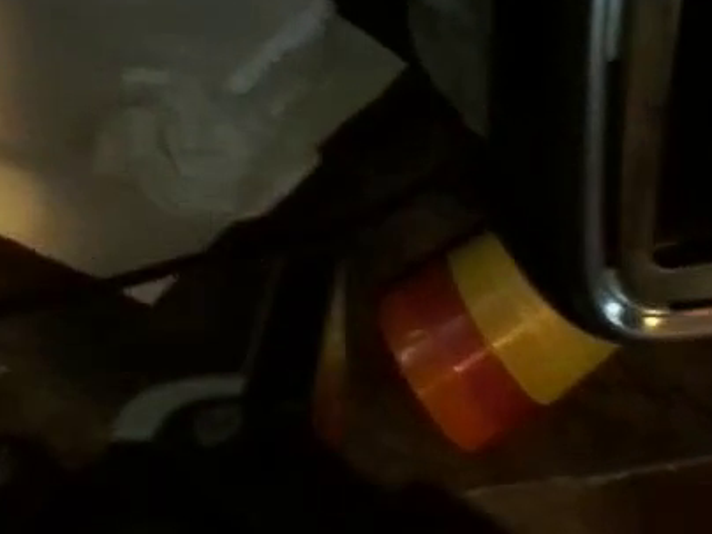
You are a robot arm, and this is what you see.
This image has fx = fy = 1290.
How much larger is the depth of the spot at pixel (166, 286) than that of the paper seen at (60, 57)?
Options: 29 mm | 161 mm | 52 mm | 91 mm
91 mm
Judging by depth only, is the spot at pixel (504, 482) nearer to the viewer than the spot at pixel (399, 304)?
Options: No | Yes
No
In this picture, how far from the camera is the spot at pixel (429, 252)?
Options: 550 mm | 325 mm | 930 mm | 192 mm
550 mm
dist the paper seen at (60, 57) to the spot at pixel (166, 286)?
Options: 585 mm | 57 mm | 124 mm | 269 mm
124 mm
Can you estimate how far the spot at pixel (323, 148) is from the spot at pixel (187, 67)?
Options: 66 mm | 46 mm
66 mm
